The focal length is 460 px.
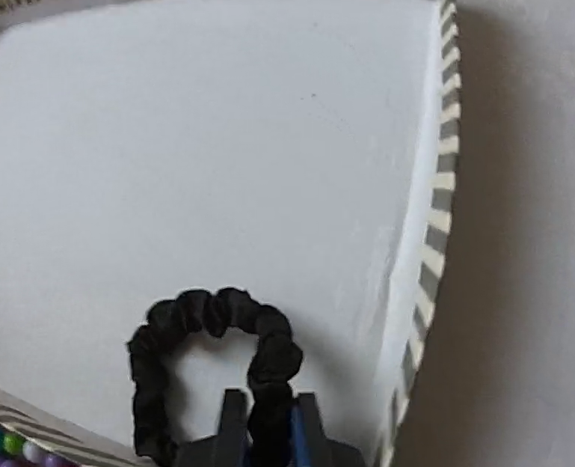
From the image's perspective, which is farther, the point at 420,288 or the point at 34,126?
the point at 34,126

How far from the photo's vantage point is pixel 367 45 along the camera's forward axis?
190mm

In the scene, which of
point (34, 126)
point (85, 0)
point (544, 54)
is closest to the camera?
point (544, 54)

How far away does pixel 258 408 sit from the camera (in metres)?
0.117

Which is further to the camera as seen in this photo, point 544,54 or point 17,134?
point 17,134

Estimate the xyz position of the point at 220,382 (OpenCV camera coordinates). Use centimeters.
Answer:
(-2.2, 4.8, 14.2)

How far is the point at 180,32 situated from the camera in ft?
0.710

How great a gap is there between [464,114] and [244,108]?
0.294ft

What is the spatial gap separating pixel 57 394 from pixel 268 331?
90 mm

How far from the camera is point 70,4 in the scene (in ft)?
0.784

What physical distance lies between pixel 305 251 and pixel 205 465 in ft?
0.284

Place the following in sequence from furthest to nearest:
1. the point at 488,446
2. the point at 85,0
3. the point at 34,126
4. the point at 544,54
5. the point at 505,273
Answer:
1. the point at 85,0
2. the point at 34,126
3. the point at 544,54
4. the point at 505,273
5. the point at 488,446

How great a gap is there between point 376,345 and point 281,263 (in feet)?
0.139

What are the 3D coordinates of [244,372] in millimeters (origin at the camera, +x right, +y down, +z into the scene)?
(-14, 45, 142)

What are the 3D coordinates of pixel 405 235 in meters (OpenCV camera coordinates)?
(0.040, 0.000, 0.152)

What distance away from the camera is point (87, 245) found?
0.175m

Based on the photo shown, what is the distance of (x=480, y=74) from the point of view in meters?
0.176

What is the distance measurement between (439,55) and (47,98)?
19.8 cm

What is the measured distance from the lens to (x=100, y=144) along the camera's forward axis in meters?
0.196

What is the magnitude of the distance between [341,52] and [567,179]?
0.353ft

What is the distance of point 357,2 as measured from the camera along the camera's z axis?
20.3 centimetres

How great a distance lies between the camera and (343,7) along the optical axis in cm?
20.3
